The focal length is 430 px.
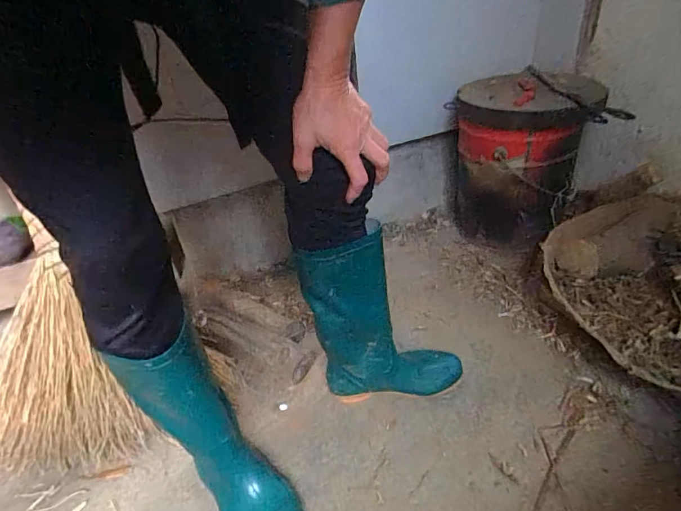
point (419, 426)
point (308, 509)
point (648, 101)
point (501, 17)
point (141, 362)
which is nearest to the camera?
point (141, 362)

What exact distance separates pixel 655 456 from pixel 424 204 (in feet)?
2.610

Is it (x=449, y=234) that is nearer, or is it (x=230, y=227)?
(x=230, y=227)

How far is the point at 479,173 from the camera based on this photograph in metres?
1.088

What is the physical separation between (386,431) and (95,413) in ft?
1.541

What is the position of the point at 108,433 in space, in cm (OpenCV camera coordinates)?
(-37.0, 28.3, 68.5)

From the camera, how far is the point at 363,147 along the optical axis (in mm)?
523

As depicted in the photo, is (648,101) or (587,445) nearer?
(587,445)

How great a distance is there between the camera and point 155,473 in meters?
0.688

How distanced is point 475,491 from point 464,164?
0.698 metres

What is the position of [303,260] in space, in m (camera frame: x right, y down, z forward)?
(-0.055, 0.007, 0.644)

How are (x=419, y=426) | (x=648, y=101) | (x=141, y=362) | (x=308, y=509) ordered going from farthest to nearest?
(x=648, y=101)
(x=419, y=426)
(x=308, y=509)
(x=141, y=362)

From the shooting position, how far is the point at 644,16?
3.021 feet

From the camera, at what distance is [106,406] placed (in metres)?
0.689

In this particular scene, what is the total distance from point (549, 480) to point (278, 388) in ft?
1.527

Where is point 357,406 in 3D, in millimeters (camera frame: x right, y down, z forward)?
(30, 267, 758)

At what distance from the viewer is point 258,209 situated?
1084 millimetres

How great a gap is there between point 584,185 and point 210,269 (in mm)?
971

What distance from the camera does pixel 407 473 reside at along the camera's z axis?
0.652 meters

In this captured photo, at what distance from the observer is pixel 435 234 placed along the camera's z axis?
1.194m

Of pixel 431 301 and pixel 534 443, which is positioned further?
pixel 431 301

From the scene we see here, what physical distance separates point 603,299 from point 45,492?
3.436 ft

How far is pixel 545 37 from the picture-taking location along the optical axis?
107.0 cm
